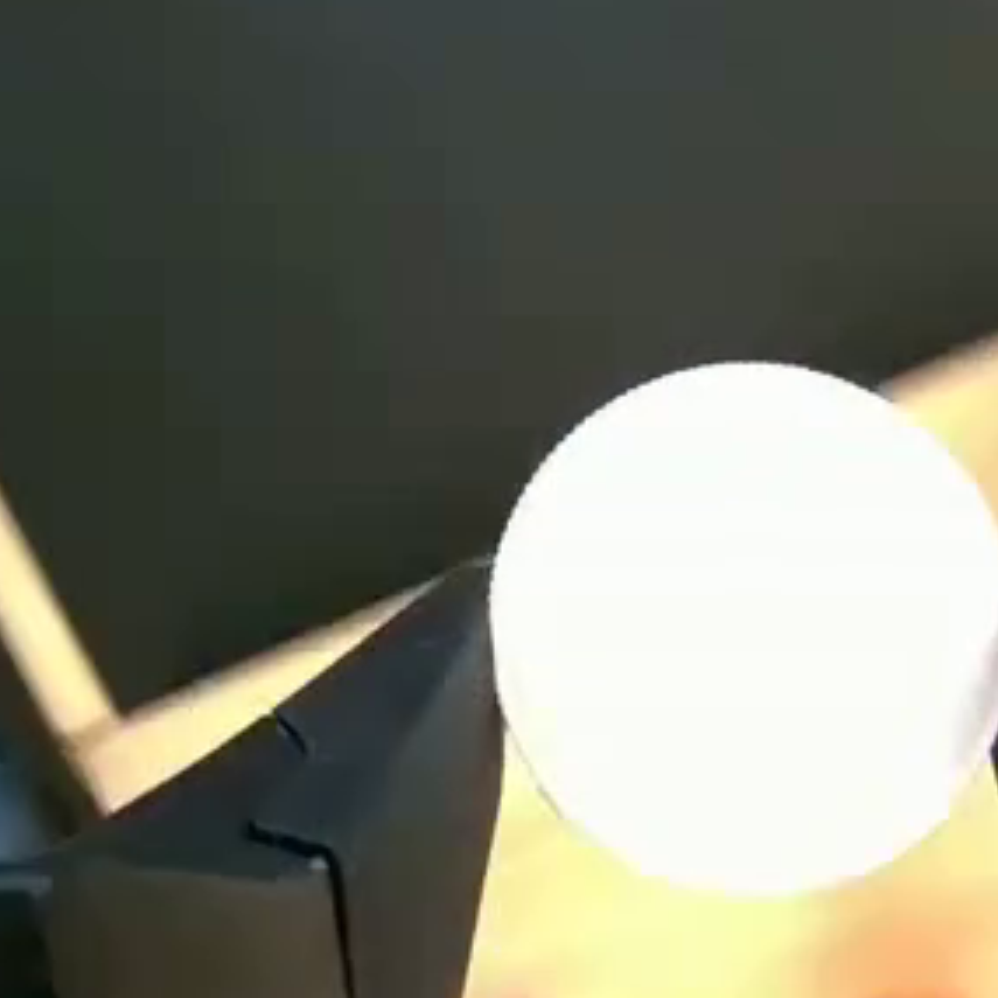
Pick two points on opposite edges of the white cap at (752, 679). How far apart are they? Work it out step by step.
Physical size ≈ 4.4 cm
Edges: (752, 365), (752, 891)
Size in the image = 891 − 365 = 526 px
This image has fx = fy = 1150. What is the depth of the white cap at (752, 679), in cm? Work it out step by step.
Depth = focal length × physical size / size in the image = 1150 × 4.4 / 526 = 9.6 cm
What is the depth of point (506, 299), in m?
0.314
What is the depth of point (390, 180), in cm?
31.8
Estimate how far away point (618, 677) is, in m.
0.097
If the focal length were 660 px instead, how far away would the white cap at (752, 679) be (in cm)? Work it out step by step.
Depth = focal length × physical size / size in the image = 660 × 4.4 / 526 = 5.5 cm
